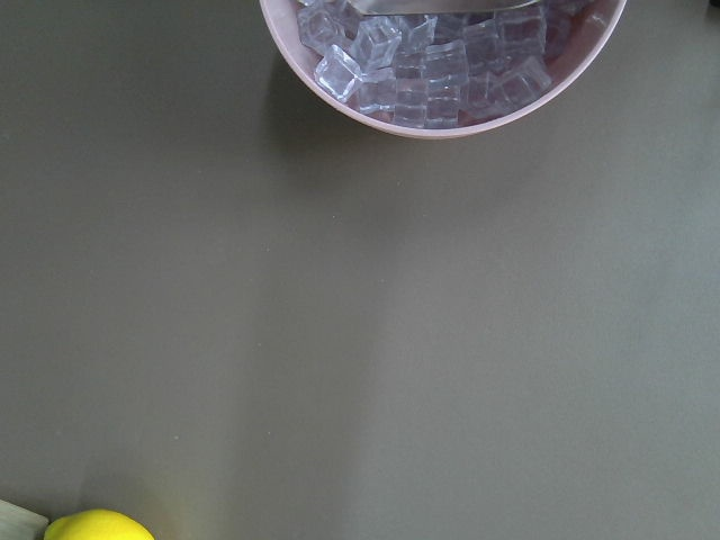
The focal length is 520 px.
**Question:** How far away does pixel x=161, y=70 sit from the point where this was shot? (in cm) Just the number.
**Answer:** 38.8

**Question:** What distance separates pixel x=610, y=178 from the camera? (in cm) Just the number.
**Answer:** 35.8

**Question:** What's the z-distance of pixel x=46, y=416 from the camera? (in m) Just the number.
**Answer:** 0.401

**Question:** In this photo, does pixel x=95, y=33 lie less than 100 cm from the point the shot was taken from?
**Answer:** Yes.

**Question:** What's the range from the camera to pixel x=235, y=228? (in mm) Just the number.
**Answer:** 384

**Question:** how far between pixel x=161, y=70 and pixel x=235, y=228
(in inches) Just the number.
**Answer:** 5.2

